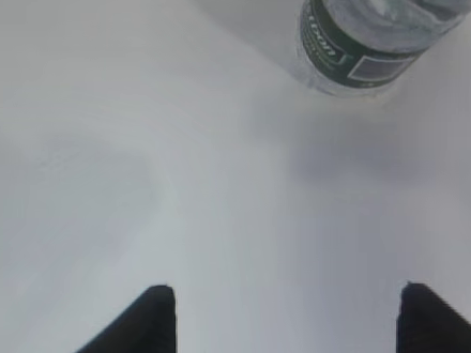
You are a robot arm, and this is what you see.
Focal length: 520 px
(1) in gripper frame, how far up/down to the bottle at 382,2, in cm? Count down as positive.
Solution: -6.6
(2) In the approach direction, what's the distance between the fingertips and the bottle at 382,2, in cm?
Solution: 7.7
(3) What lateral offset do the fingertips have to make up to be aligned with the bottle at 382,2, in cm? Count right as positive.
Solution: 3.1
